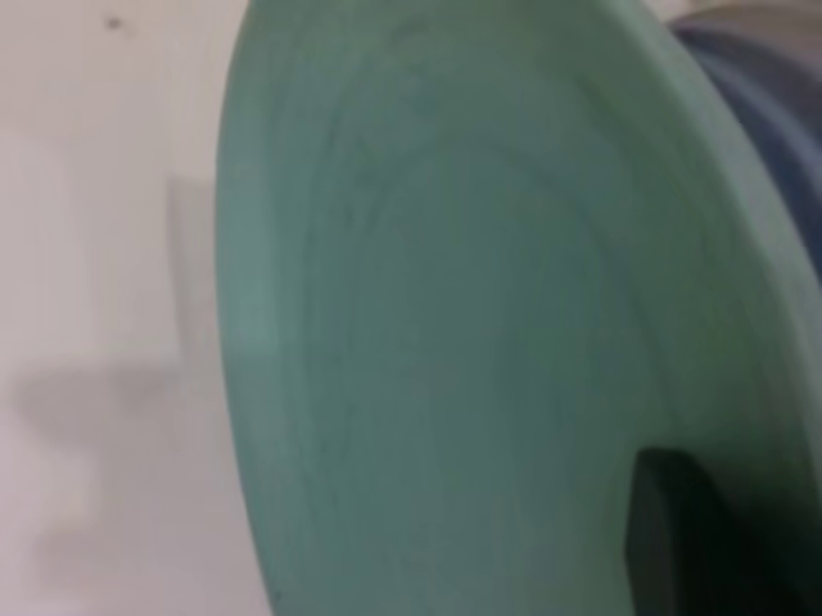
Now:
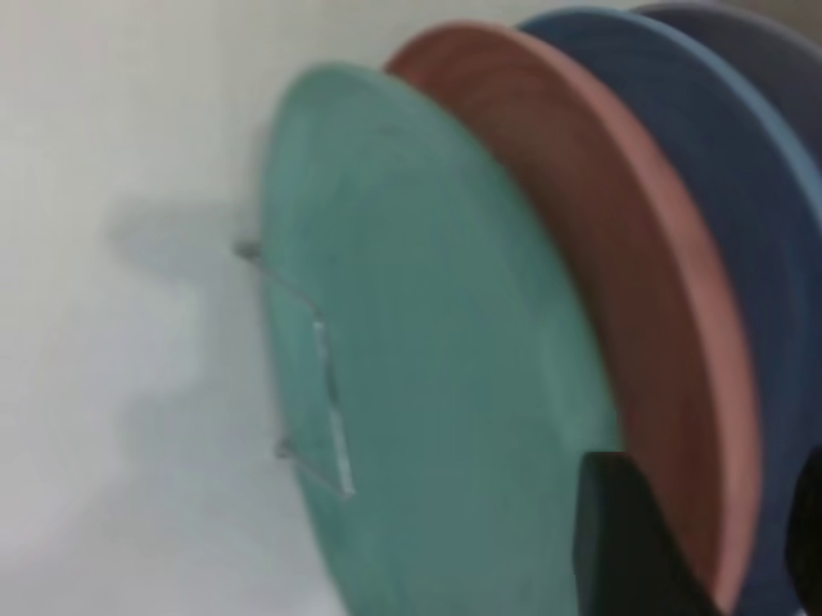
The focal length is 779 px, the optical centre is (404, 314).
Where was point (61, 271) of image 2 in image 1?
[147, 344]
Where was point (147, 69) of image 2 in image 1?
[193, 163]
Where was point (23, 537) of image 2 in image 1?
[147, 590]
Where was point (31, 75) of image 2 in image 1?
[99, 180]
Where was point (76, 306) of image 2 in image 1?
[164, 372]
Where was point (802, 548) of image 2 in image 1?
on the gripper
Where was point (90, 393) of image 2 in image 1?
[187, 448]
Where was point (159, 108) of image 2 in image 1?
[208, 193]
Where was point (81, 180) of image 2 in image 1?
[153, 263]
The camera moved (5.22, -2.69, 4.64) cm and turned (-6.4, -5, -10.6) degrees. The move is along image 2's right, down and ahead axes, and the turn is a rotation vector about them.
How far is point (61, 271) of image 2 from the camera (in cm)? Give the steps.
Match in image 1: (147, 344)
Lens distortion: small
Without the rotation = (147, 344) rotated by (6.4, 5, 10.6) degrees = (226, 217)
Shift in x = 226 - 61 = 165 px
Pixels from centre = 226 - 404 = -178 px
Depth = (focal length × move right - pixels from centre × move ahead) / shift = (779 × 5.22 - (-178) × 4.64) / 165 = (4066.38 - (-825.92)) / 165 = 4892.3 / 165 = 29.7 cm
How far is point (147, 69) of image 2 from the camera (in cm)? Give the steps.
Match in image 1: (193, 163)
Lens distortion: small
Without the rotation = (193, 163) rotated by (6.4, 5, 10.6) degrees = (298, 43)
Shift in x = 298 - 147 = 151 px
Pixels from centre = 298 - 404 = -106 px
Depth = (focal length × move right - pixels from centre × move ahead) / shift = (779 × 5.22 - (-106) × 4.64) / 151 = (4066.38 - (-491.84)) / 151 = 4558.22 / 151 = 30.2 cm
